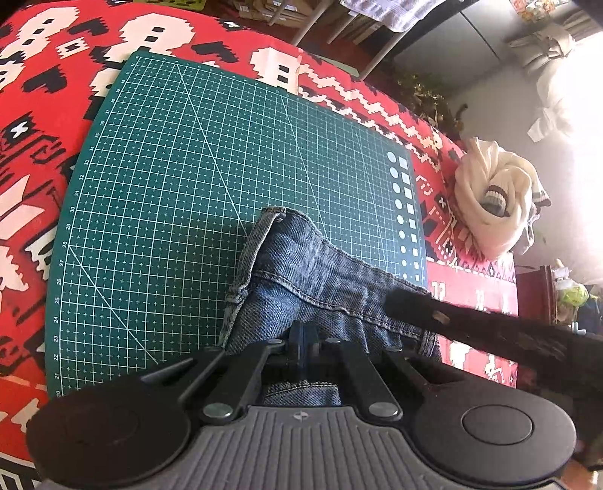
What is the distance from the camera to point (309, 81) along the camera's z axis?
0.237 metres

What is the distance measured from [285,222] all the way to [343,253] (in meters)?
0.047

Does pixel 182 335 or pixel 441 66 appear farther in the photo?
pixel 441 66

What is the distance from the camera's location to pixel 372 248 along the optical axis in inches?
8.95

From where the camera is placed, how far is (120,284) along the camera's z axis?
0.415 ft

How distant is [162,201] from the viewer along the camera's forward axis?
14.6 cm

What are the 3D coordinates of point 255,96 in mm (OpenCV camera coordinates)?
(-37, -134, 195)

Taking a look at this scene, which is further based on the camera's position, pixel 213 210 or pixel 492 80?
pixel 492 80

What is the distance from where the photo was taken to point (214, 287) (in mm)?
155

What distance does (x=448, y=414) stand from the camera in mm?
55

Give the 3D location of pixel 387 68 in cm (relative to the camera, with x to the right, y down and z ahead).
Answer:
(47.1, -107.5, 122.0)

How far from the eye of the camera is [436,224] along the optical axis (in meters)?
0.296

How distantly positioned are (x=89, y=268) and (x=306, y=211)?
0.148 meters

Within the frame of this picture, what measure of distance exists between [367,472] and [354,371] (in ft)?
0.139

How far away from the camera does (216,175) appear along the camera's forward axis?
16.7 cm

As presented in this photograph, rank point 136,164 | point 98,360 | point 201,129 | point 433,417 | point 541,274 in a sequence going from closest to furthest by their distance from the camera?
point 433,417 < point 98,360 < point 136,164 < point 201,129 < point 541,274

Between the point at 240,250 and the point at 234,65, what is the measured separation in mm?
168

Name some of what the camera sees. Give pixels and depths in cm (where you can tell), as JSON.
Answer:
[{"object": "green cutting mat", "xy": [189, 189], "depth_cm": 15.6}, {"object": "red patterned cloth", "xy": [38, 113]}]
